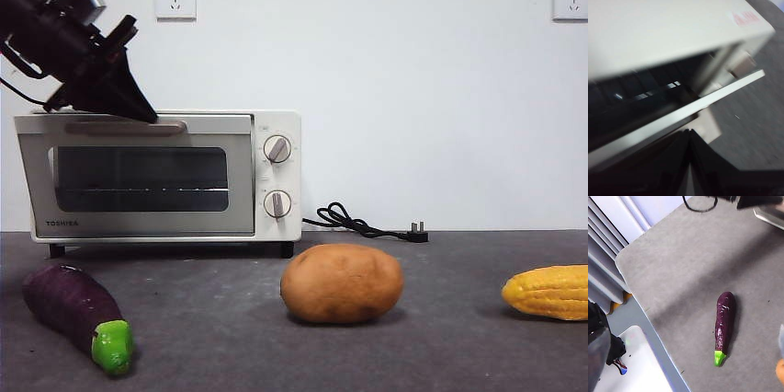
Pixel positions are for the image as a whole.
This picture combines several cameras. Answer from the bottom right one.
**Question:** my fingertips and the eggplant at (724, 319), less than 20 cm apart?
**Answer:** no

